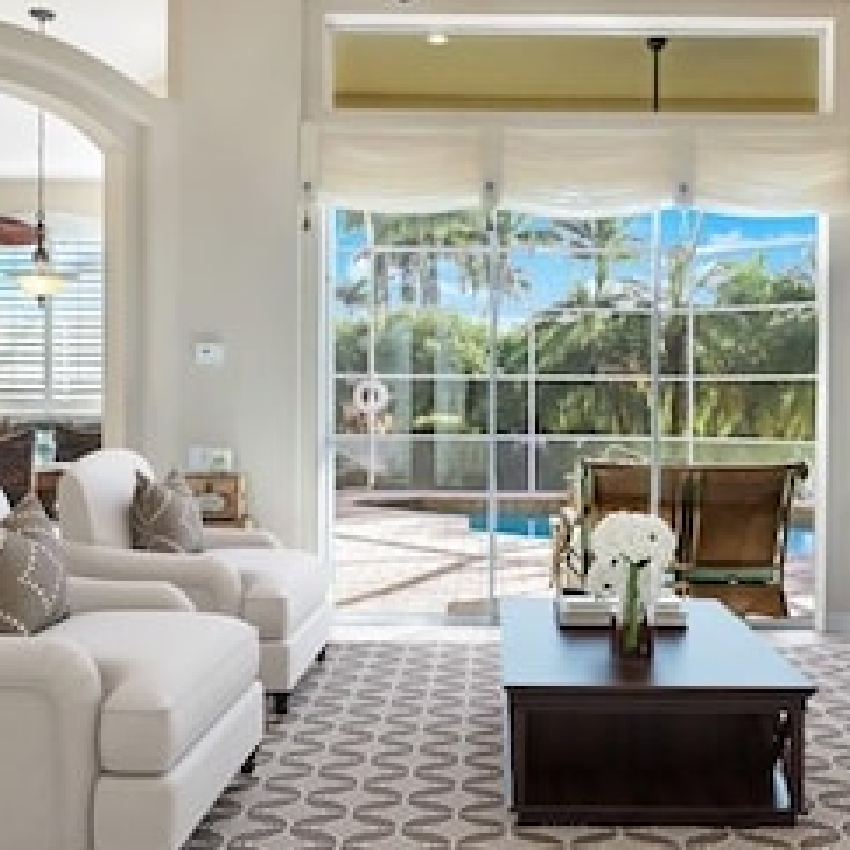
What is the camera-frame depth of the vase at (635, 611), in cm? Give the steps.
Edges: (628, 561), (633, 662)
Actual span across the line of sight ~ 32.1 cm
Span in the image = sqrt((633 - 628)**2 + (662 - 561)**2) = 101 px
Focal length ~ 1250 px
Distance from the camera = focal length * actual span / span in the image = 1250 * 32.1 / 101 = 397.3 cm
